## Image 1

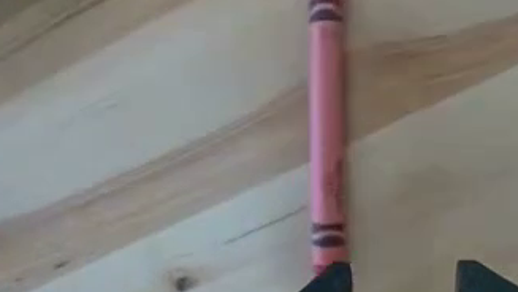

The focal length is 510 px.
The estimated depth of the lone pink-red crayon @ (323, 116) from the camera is 14.0 cm.
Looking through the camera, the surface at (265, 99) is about 15.1 cm away.
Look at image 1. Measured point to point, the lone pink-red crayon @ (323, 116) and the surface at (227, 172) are 3.4 cm apart.
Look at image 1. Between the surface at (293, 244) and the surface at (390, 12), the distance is 7.1 cm.
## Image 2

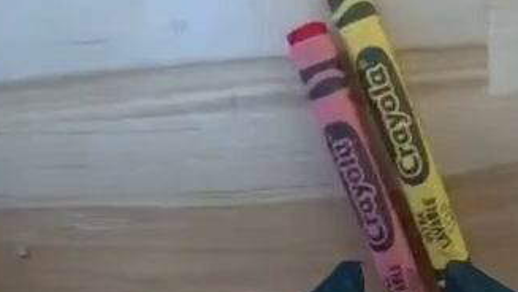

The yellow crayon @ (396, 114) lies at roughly 10.4 cm from the camera.
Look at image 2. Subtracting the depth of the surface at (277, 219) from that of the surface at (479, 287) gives -3.6 cm.
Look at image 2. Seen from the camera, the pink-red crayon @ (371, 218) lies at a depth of 10.6 cm.
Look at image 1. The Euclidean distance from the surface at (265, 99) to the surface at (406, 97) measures 4.0 cm.
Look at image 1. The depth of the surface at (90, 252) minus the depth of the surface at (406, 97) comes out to 3.1 cm.
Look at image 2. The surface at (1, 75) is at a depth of 13.0 cm.
